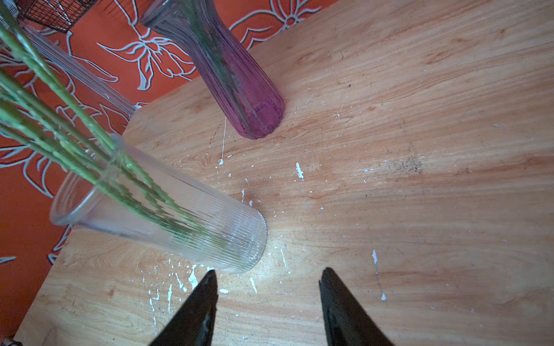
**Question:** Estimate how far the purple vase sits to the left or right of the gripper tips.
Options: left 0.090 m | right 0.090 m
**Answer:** left 0.090 m

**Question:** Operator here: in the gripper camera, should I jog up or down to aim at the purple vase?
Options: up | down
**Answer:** up

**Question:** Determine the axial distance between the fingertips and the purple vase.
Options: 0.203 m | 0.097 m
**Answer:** 0.203 m

